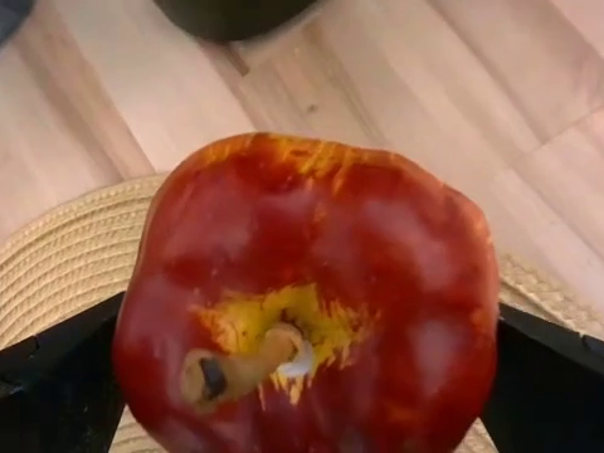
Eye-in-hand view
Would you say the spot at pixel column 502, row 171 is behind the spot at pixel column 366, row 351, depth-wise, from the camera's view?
Yep
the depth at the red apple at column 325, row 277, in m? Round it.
0.06 m
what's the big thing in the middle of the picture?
It's a red apple with a yellow patch around its stem, possibly a fake one.
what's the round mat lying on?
The mat is lying on a light wood-look surface.
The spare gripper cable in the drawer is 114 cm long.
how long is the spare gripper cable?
114 cm
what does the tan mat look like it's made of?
It looks like woven straw or a similar natural fibre.
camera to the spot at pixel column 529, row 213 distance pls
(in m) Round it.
0.13 m
